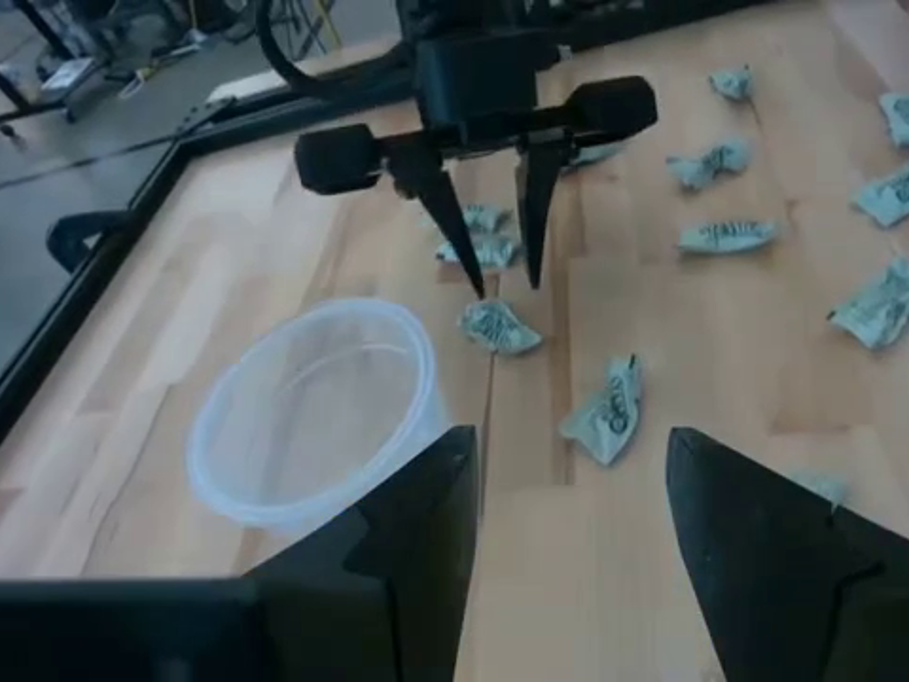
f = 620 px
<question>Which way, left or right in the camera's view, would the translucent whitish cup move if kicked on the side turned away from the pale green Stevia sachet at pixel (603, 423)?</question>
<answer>right</answer>
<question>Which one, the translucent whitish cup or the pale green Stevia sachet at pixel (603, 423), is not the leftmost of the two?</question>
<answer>the pale green Stevia sachet</answer>
